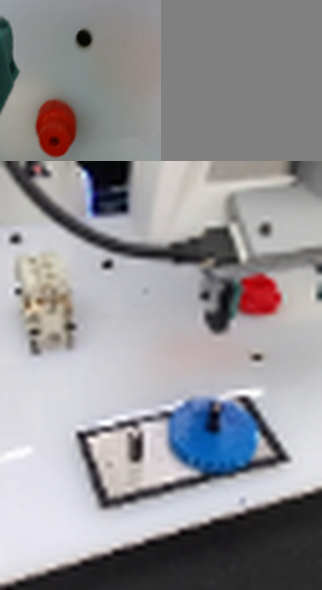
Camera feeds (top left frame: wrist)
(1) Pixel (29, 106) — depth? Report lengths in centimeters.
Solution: Somewhere near 33.5 centimeters.
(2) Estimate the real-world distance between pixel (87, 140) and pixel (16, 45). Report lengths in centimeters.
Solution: Approximately 29.2 centimeters.
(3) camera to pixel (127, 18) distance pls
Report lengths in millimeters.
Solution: It's about 271 millimeters away.
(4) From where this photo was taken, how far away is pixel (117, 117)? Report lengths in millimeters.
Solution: Estimated at 335 millimeters.
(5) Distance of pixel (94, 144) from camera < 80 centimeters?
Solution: Yes
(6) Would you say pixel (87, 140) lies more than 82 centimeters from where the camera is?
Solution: No
